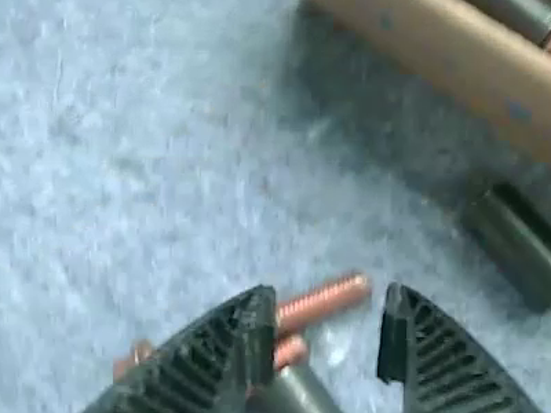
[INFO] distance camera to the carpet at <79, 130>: 22.4 cm
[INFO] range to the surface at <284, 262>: 18.8 cm
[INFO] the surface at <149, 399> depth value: 9.5 cm
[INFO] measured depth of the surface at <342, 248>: 18.4 cm
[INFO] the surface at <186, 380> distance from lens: 9.9 cm
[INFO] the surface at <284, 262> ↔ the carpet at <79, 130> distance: 9.1 cm
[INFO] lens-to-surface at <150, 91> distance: 22.1 cm
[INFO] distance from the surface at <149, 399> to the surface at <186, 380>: 0.7 cm
